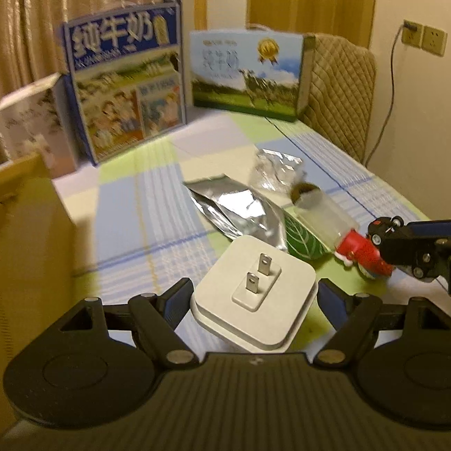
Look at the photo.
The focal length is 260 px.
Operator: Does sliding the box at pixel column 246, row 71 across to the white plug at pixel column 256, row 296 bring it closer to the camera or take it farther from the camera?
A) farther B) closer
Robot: B)
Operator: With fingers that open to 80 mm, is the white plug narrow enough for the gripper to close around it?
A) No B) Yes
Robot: B)
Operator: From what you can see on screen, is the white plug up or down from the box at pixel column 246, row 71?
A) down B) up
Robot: A)
